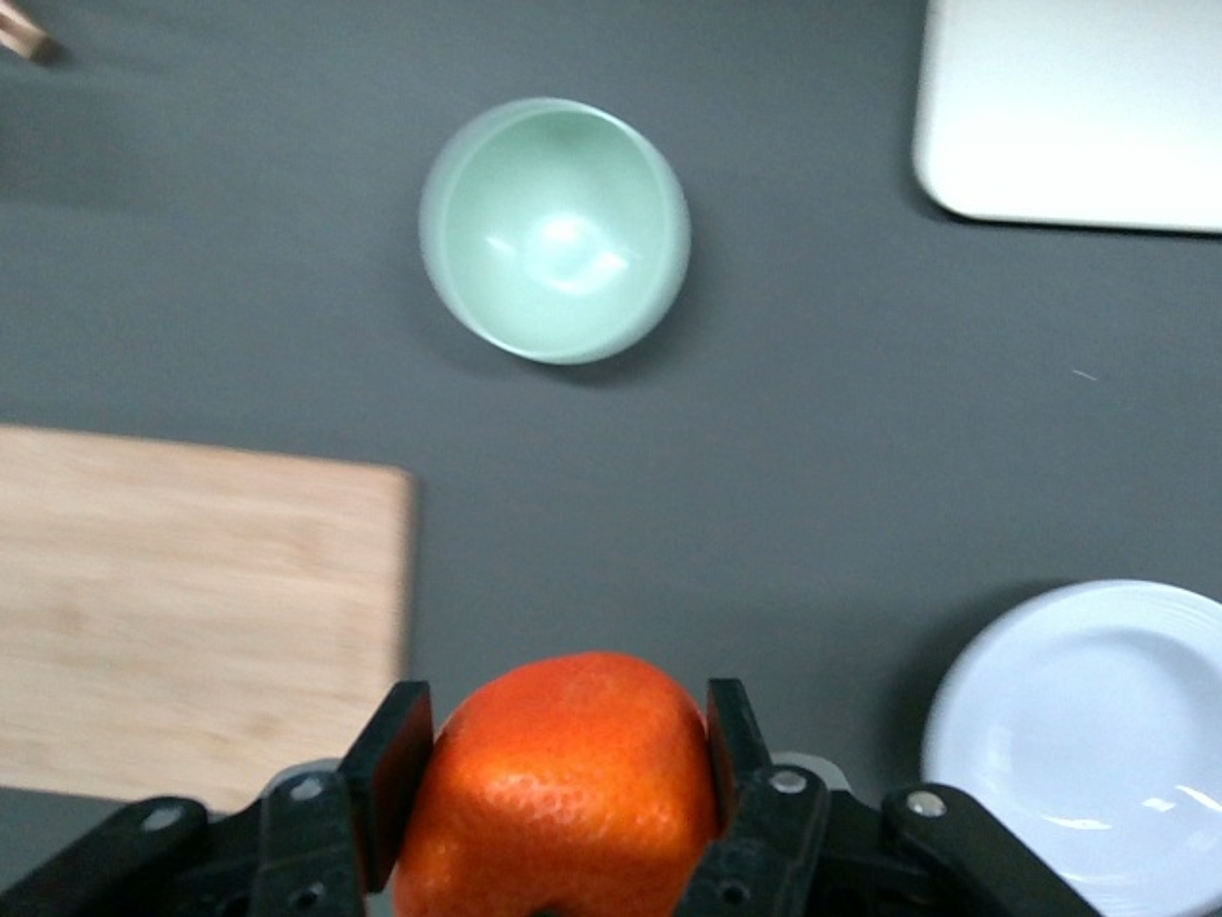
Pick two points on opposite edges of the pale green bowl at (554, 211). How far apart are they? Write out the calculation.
Real span ≈ 14.5 cm
Edges: (421, 231), (688, 231)
Span in pixels = 688 − 421 = 267 px
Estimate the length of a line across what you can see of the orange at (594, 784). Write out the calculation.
Real span ≈ 5.4 cm
Edges: (422, 784), (711, 784)
Span in pixels = 711 − 422 = 289 px
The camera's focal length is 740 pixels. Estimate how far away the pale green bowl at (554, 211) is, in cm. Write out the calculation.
Depth = focal length × real span ÷ span in pixels = 740 × 14.5 ÷ 267 = 40.2 cm
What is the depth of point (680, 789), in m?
0.134
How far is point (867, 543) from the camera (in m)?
0.461
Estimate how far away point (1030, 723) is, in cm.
46.2
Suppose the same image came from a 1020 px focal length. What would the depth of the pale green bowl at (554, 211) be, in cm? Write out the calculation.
Depth = focal length × real span ÷ span in pixels = 1020 × 14.5 ÷ 267 = 55.4 cm
